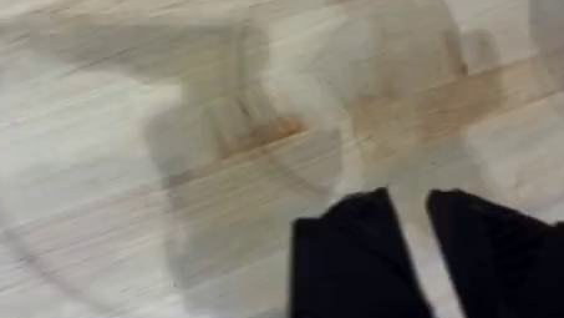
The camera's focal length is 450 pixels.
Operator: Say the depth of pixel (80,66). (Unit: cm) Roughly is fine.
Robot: 33
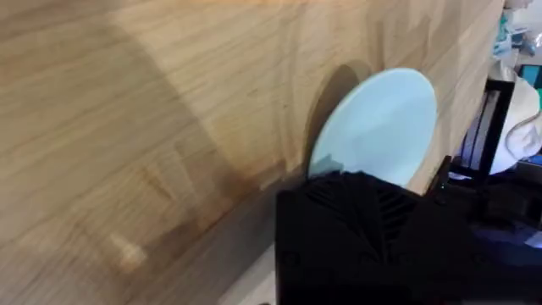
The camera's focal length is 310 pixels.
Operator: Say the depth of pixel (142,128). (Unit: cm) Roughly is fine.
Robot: 10
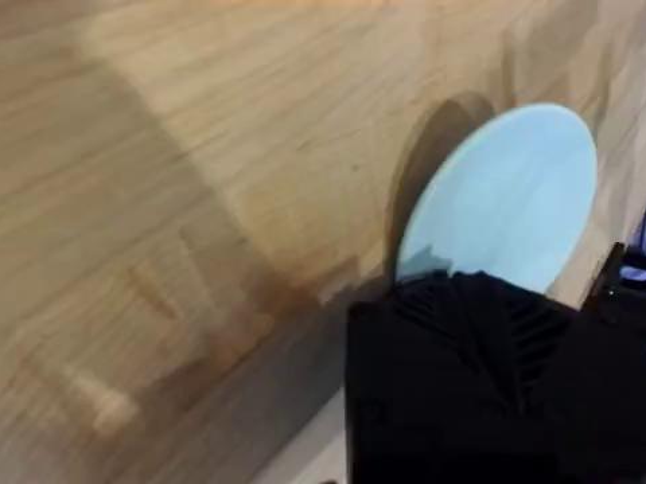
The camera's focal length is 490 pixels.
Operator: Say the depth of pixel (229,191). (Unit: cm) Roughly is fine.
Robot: 12
